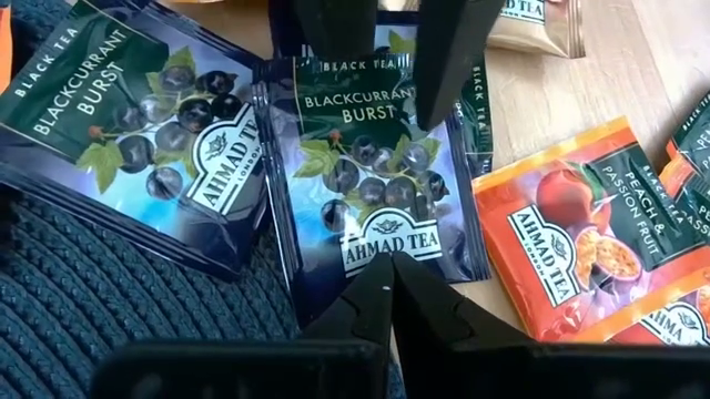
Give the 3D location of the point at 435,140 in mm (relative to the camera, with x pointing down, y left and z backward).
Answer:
(-20, -24, -114)

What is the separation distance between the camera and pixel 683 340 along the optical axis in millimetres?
119

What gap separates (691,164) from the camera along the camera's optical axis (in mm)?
137

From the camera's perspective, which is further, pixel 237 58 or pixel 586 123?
pixel 586 123

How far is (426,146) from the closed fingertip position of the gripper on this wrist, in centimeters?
3.8

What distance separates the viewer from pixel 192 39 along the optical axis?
0.354 feet

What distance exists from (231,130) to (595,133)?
0.128 meters

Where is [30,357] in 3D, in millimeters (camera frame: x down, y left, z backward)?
(38, 81, -88)

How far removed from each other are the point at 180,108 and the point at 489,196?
10.0cm

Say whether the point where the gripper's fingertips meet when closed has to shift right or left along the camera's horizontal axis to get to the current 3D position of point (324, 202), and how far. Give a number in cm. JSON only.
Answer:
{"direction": "left", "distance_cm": 2.0}

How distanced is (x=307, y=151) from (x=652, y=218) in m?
0.123

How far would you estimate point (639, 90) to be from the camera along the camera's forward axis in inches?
5.63

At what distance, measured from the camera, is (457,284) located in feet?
0.374

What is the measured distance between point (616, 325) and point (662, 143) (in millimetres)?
76

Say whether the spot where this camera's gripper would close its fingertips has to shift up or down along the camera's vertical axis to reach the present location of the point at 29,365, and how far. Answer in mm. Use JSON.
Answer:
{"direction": "down", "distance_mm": 21}

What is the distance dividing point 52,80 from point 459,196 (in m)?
0.121

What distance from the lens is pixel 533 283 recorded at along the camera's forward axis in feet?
0.377

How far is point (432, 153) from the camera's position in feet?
0.370

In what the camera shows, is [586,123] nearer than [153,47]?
No

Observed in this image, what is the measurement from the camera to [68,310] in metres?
0.091

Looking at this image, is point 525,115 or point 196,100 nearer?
point 196,100

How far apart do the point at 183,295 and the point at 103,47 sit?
0.075m

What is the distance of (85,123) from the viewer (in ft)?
0.319

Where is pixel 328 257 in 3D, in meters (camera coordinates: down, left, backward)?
(0.015, 0.008, -0.101)

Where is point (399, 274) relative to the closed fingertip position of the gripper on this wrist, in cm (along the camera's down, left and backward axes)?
(-0.2, 0.0, 2.3)
